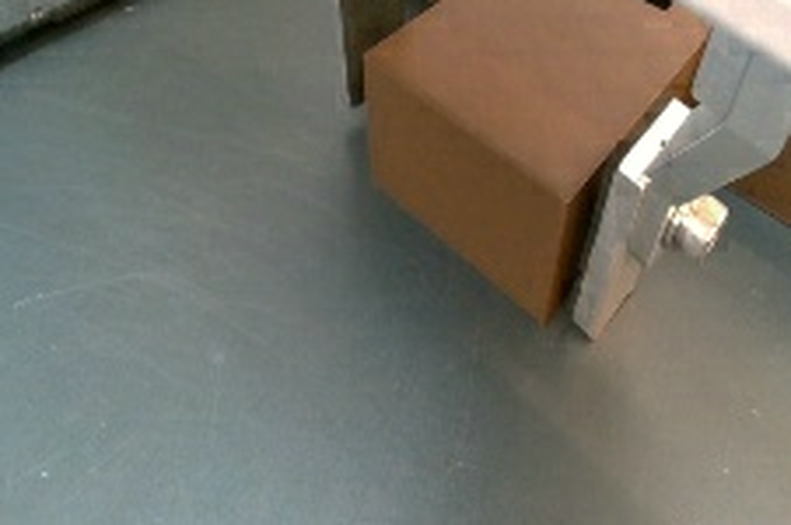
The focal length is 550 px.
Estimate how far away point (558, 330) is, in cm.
13.2
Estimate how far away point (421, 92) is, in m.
0.127
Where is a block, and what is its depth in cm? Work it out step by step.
Position in the image: (495, 113)
Edges: (387, 43), (608, 164)
Size in pixels = √((608 - 387)² + (164 - 43)²) = 252 px
Actual size ≈ 5.9 cm
Depth = focal length · actual size / size in pixels = 550 · 5.9 / 252 = 12.9 cm
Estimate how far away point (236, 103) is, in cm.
17.4
